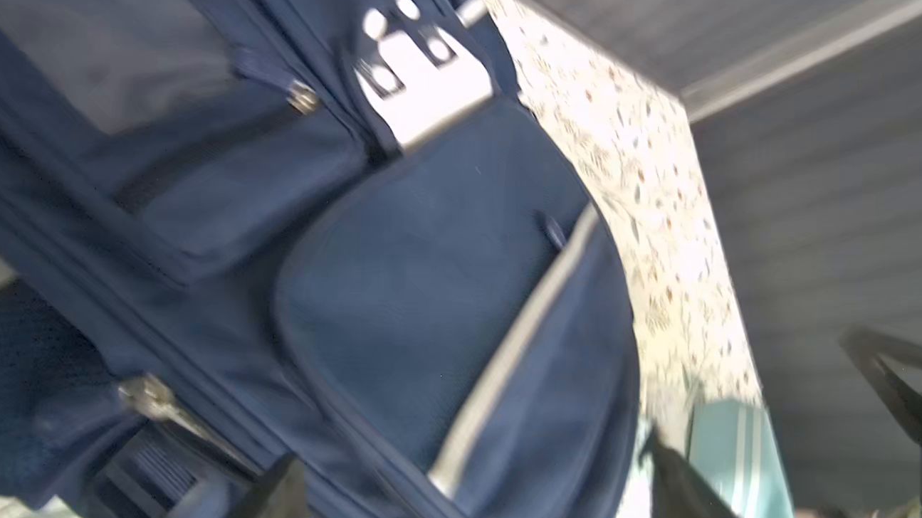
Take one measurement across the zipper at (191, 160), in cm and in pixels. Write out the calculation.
Physical size: about 10.2 cm
Endpoints: (118, 203), (313, 90)
Size in pixels = sqrt((313 - 118)^2 + (203 - 90)^2) = 225 px
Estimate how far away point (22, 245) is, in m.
0.159
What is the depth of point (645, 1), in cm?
65.4
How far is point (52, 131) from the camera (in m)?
0.168
